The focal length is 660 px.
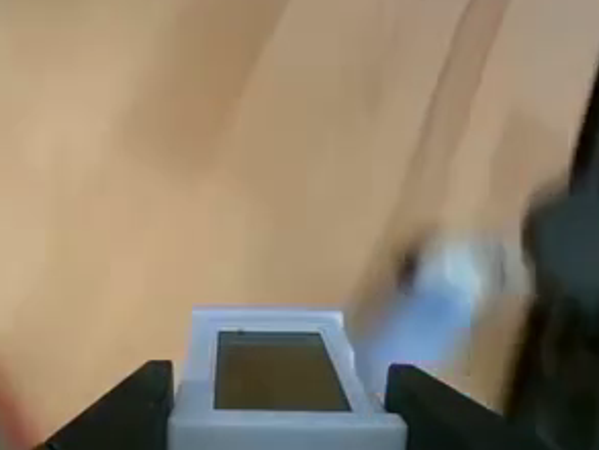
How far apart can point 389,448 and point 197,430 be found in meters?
0.027

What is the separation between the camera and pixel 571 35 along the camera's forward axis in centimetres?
43.4

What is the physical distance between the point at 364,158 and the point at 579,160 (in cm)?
14.4

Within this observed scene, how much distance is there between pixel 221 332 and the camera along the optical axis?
0.135 m

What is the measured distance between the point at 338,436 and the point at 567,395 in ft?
0.902

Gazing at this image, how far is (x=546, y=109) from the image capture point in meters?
0.411

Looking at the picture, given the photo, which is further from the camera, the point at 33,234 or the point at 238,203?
the point at 238,203

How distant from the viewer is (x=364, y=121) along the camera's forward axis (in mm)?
359

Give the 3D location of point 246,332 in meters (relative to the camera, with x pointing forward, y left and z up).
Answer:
(0.136, 0.011, -0.022)

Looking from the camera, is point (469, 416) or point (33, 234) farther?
point (33, 234)

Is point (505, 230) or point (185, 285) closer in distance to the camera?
point (185, 285)

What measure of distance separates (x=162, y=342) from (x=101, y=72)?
0.426 ft

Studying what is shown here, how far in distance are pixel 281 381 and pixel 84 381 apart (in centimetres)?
18.7

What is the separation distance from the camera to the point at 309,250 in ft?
1.074

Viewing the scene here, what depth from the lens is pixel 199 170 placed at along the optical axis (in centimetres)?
31.5

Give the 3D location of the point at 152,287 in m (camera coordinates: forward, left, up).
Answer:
(0.292, 0.067, -0.028)

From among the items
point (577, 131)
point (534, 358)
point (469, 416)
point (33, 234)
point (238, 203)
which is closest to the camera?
point (469, 416)

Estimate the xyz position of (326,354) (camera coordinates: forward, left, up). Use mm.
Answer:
(124, -5, -24)

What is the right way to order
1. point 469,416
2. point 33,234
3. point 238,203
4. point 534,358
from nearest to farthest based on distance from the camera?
point 469,416
point 33,234
point 238,203
point 534,358

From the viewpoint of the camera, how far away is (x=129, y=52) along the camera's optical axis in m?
0.316

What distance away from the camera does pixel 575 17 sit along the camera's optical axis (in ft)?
1.443

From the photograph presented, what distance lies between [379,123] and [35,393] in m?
0.219

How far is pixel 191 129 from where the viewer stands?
1.046 ft
